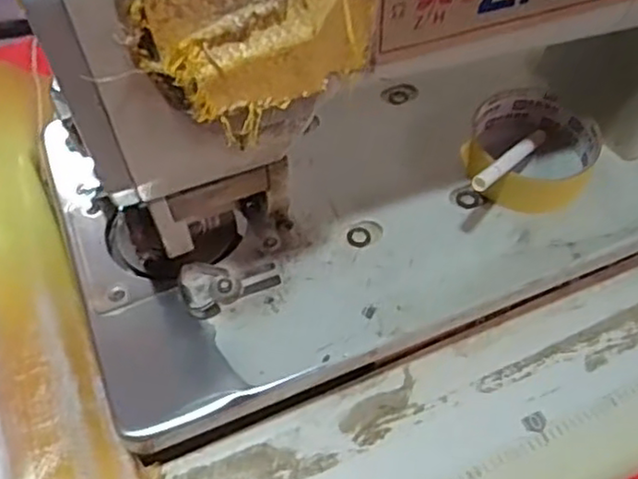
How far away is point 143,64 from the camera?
23.7 cm

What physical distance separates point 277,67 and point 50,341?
8.67 inches

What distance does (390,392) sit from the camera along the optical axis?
0.388 m

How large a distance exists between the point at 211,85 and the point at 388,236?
17.9 centimetres

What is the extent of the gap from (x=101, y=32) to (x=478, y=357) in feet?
0.932

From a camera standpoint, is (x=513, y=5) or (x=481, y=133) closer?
(x=513, y=5)

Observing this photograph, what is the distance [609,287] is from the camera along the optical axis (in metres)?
0.428

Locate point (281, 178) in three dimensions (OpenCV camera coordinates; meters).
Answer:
(-0.019, -0.031, 0.335)

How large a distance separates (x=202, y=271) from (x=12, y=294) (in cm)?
11.2

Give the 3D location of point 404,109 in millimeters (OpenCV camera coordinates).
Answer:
(60, -91, 457)

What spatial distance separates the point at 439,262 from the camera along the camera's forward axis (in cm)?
38.0

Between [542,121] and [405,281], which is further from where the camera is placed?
[542,121]

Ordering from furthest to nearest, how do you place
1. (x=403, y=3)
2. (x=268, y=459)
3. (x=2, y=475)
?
(x=268, y=459) → (x=2, y=475) → (x=403, y=3)

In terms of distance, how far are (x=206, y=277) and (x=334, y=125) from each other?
145mm

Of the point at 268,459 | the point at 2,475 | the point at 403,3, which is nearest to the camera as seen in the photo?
the point at 403,3

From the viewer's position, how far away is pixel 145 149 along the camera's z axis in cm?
27.2

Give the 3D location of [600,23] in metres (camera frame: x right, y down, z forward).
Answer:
(0.139, -0.107, 0.314)

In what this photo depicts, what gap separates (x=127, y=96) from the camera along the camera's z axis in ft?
0.812

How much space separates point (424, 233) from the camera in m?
0.392

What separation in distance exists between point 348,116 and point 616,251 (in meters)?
0.197

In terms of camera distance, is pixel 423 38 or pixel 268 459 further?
pixel 268 459

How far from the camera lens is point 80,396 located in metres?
0.355

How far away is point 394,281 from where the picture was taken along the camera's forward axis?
1.220ft
